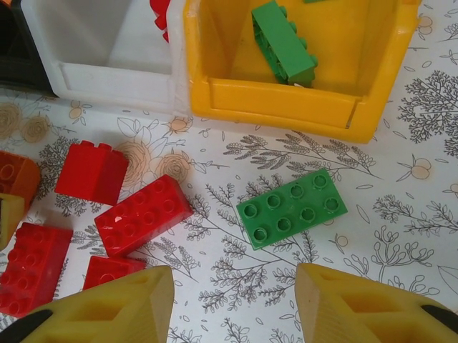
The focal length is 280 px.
**Question:** Should the yellow container at <279, 104> go left or right, in this view, to end up in line with the gripper?
**Answer:** Left

**Question:** Looking at this shot, are the fingertips on the left side of the green lego at <292, 207>?
**Answer:** Yes

**Question:** Down or up in the image: which way moves the gripper toward the yellow container at <279, 104>?
**Answer:** Up

**Question:** To get to the yellow container at <279, 104>, does the green lego at <292, 207> need to travel up or down in the frame?
**Answer:** Up

